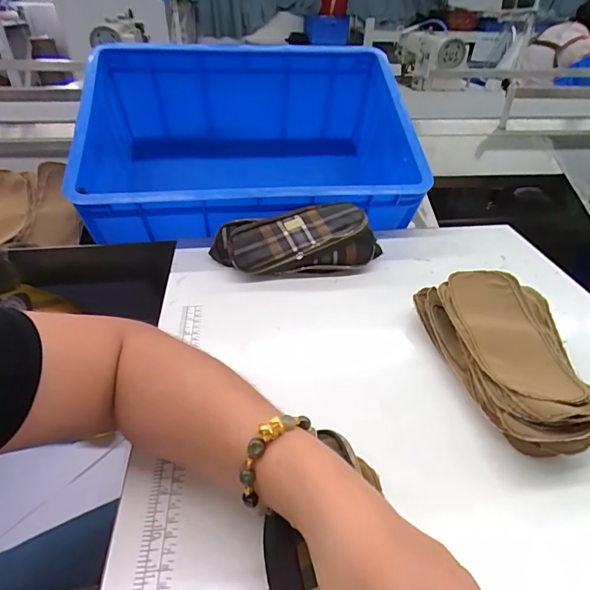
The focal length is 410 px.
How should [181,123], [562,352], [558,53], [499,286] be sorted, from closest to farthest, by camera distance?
1. [562,352]
2. [499,286]
3. [181,123]
4. [558,53]

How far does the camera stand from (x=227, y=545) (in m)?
0.28

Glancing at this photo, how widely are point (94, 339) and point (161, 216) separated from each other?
0.32m

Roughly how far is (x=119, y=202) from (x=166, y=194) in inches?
2.51

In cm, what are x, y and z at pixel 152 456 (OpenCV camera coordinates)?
(-11.2, 12.8, 32.2)

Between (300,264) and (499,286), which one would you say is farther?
(300,264)

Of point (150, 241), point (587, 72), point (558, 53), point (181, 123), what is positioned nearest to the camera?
point (150, 241)

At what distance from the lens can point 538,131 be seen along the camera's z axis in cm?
97.9

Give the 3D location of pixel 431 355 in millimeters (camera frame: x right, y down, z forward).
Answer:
(142, 63, 425)

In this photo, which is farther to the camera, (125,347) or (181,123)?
(181,123)

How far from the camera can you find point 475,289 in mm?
457

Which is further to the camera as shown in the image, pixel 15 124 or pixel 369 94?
pixel 15 124

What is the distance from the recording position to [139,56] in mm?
685

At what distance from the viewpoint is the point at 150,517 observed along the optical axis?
0.951ft

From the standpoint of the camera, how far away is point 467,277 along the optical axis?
1.525 ft

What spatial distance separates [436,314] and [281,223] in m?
0.22

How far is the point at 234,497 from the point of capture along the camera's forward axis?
0.971 feet

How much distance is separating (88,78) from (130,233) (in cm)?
25.9

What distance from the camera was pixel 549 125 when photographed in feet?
3.35

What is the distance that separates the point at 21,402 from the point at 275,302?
0.940 ft

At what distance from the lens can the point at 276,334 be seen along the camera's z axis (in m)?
0.46

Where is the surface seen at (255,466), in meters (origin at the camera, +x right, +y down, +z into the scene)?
(-0.023, 0.100, 0.238)

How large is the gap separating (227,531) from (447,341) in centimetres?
27.2
